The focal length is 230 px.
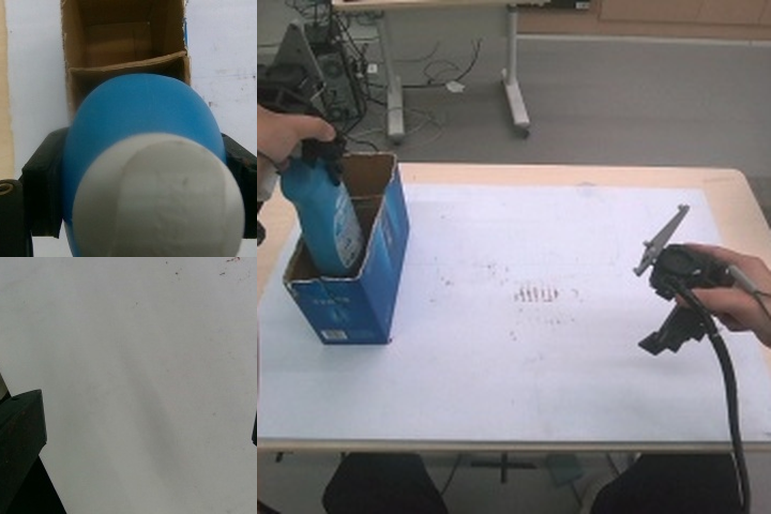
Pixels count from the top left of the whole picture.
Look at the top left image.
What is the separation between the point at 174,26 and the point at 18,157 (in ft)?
0.929

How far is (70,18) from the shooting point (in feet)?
0.677

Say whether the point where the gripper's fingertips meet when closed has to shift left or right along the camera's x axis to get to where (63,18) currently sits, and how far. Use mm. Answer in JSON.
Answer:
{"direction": "left", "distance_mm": 53}

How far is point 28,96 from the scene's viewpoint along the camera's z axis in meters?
0.338

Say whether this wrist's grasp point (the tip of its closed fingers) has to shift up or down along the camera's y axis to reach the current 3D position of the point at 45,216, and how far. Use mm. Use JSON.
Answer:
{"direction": "down", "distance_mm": 22}

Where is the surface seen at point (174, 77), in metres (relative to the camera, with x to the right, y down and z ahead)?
(0.041, -0.045, 0.208)

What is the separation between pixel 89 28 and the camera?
0.327 meters

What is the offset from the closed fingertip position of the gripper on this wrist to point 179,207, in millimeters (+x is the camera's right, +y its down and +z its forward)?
(9, 12, -58)

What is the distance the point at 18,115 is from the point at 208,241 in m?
0.342

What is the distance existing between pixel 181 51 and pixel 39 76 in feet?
0.764

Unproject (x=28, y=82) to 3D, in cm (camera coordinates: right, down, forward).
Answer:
(-15.0, -7.0, 33.7)

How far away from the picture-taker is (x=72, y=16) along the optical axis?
0.709ft

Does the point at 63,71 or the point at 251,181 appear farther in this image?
the point at 63,71

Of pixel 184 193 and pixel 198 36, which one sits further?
pixel 198 36

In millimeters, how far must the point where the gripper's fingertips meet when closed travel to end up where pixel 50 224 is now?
54

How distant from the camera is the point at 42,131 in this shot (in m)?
0.340

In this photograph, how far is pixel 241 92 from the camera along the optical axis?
14.07 inches

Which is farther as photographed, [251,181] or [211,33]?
[211,33]

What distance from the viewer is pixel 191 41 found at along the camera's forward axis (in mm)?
351

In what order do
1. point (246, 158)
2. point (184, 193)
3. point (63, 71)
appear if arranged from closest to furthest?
point (184, 193)
point (246, 158)
point (63, 71)

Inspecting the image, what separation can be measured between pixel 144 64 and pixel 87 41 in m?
0.178

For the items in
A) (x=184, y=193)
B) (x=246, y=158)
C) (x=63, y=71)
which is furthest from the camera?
(x=63, y=71)

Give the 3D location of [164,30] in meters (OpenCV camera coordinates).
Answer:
(0.042, -0.115, 0.275)

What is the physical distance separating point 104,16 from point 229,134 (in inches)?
9.78

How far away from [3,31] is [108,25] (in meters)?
0.162

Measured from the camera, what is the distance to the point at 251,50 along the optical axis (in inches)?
14.00

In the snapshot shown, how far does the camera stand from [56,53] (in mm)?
337
